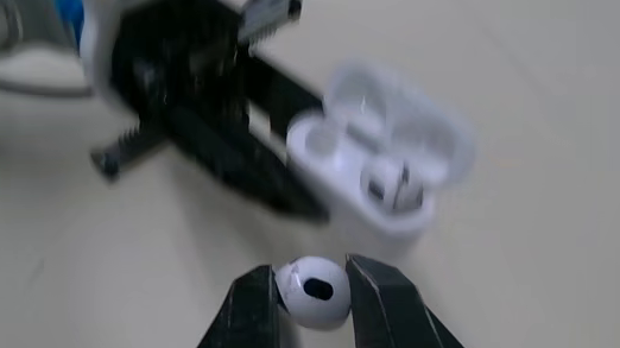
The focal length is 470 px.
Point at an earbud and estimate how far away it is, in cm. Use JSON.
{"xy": [392, 185], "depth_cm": 14.0}
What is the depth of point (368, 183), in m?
0.144
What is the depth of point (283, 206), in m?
0.157
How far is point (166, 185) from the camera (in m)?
0.272
